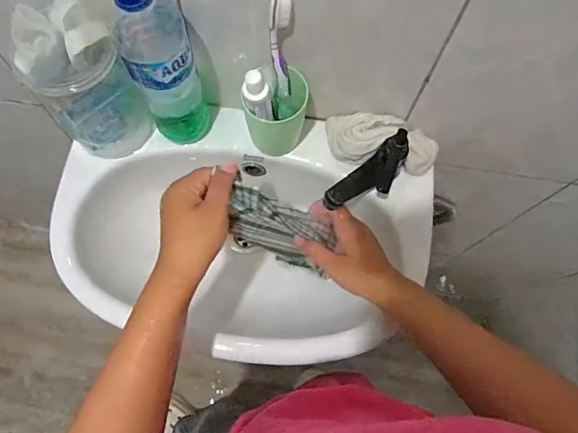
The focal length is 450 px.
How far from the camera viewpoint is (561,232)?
2.504 ft

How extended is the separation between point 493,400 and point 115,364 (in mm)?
314

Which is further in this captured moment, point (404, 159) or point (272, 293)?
point (272, 293)

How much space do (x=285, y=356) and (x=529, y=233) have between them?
0.55 m

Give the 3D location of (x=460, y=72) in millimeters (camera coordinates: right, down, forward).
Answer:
(168, -142, 447)

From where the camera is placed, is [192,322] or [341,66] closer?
[341,66]

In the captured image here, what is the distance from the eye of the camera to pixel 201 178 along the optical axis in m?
0.39

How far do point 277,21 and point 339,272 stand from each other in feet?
0.82

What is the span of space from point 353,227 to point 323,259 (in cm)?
4.6

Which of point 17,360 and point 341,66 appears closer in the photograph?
point 341,66

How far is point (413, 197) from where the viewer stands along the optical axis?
0.52 meters

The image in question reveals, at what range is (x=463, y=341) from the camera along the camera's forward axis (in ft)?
1.32

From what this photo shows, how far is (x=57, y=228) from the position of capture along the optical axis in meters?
0.51

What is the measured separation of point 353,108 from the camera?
536 mm

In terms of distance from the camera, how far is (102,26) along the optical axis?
41.4 centimetres

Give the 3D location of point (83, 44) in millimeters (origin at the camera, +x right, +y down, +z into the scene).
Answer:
(-190, -159, 405)

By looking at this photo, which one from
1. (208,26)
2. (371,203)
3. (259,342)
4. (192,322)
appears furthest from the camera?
(192,322)

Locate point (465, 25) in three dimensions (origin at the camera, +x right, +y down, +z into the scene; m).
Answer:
(0.150, -0.164, 0.390)

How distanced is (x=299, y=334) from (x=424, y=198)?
22.6 cm

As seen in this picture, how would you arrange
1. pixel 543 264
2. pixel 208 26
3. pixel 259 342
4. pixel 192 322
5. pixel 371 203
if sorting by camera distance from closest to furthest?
pixel 208 26 → pixel 259 342 → pixel 371 203 → pixel 543 264 → pixel 192 322

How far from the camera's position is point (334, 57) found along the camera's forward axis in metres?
0.45

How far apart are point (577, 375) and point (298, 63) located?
729 mm

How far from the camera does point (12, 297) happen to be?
1281mm
